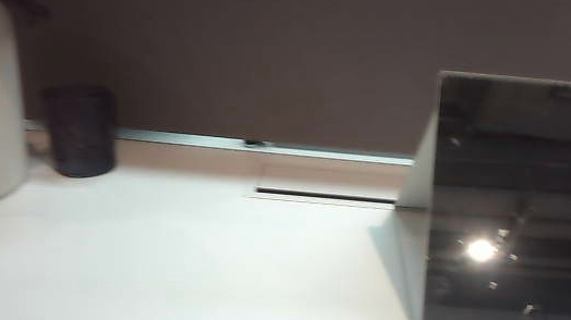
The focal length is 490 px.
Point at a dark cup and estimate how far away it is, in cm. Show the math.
Position in the image: (81, 132)
Opposite edges: (76, 85), (87, 176)
Size in the image = √((87 − 76)² + (176 − 85)²) = 92 px
Physical size ≈ 11.1 cm
Depth = focal length × physical size / size in the image = 490 × 11.1 / 92 = 59.1 cm
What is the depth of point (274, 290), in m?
0.45
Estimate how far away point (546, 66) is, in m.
0.65
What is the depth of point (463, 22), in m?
0.62
